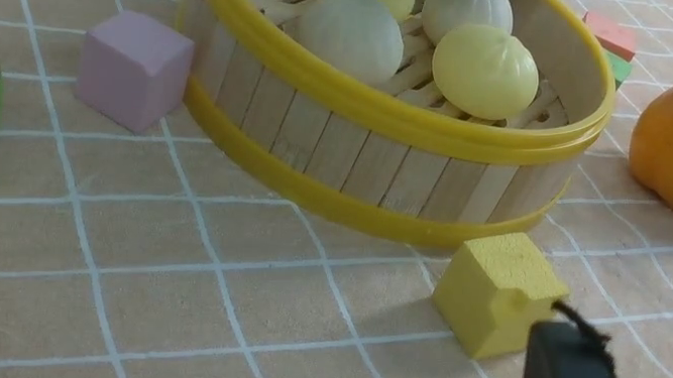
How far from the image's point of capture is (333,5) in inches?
16.86

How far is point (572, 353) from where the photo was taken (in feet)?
0.346

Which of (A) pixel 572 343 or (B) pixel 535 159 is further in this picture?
(B) pixel 535 159

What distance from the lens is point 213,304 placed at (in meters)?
0.339

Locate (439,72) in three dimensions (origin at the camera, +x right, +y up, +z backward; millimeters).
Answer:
(52, 59, -459)

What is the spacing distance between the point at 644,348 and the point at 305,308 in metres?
0.167

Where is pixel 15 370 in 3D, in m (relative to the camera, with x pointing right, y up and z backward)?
(-0.101, -0.057, -0.287)

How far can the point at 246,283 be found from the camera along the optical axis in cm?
35.4

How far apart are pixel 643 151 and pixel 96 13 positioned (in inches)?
11.99

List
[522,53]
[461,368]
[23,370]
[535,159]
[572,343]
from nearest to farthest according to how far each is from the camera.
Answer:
[572,343] < [23,370] < [461,368] < [535,159] < [522,53]

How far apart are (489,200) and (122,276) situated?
16.7 centimetres

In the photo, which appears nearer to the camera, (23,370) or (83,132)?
(23,370)

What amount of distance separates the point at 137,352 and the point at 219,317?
3.7 cm

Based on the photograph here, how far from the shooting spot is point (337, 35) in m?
0.418

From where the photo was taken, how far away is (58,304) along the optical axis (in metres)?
0.312

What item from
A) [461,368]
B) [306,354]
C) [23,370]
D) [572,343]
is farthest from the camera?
[461,368]

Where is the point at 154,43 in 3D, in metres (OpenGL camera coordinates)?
(-0.078, 0.063, -0.390)

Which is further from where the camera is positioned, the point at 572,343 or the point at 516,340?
the point at 516,340

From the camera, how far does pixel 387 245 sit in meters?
0.406

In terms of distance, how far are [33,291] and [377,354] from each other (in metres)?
0.129

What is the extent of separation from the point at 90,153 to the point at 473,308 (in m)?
0.170

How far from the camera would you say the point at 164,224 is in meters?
0.362

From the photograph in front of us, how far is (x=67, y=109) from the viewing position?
39.3 centimetres
